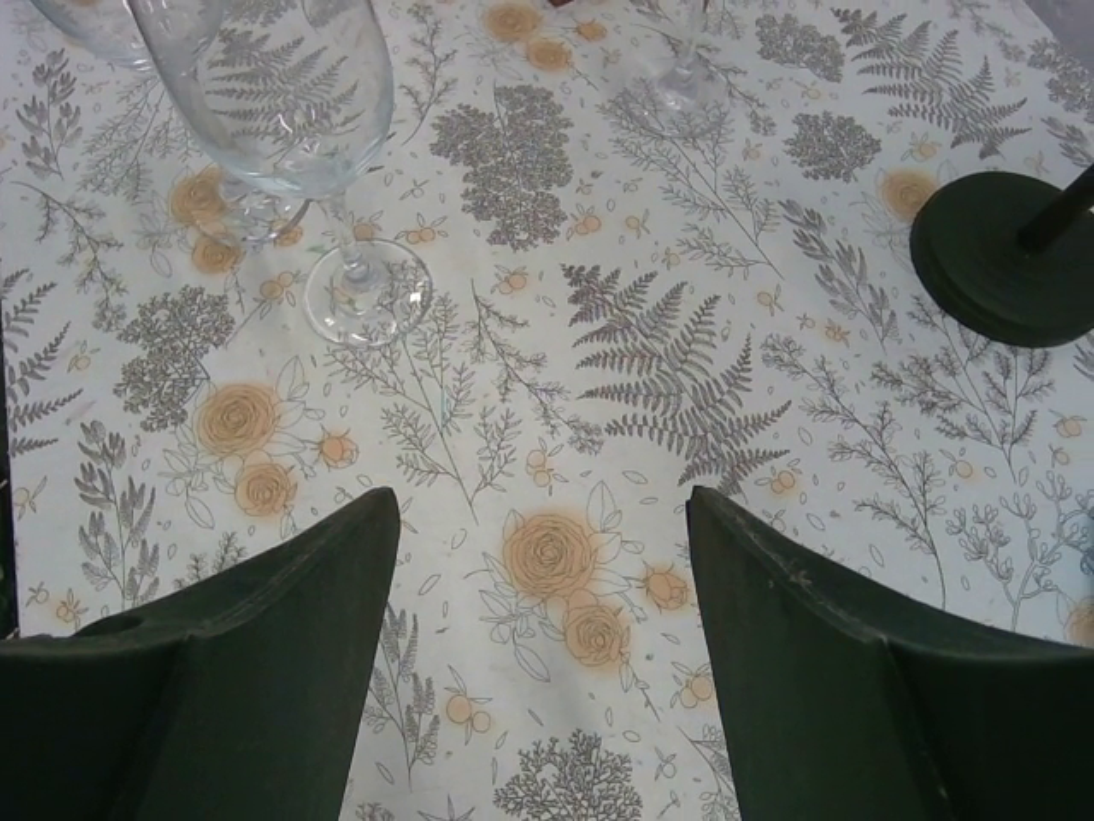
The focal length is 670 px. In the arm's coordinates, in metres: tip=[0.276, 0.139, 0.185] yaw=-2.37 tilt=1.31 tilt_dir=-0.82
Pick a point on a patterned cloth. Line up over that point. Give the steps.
Patterned cloth: pixel (667, 315)
Where the gripper would land: (527, 620)
Gap right in the image ≈ 0.075 m
Gap up in the image ≈ 0.162 m
Image right, in the arm's axes = (cos(yaw), sin(yaw)) = (cos(-2.37), sin(-2.37)) = (-0.717, -0.697)
Image up, in the arm's axes = (-sin(yaw), cos(yaw)) = (0.697, -0.717)
Move = gap right · image right + gap up · image up = 0.075 · (-0.717, -0.697) + 0.162 · (0.697, -0.717) = (0.059, -0.168) m
Goal = tip + move = (0.276, 0.139) + (0.059, -0.168) = (0.335, -0.029) m
Length of the move = √(0.059² + (-0.168)²) = 0.178 m
Lined up before moving (within 0.02 m)? 0.178 ≥ 0.02, so no
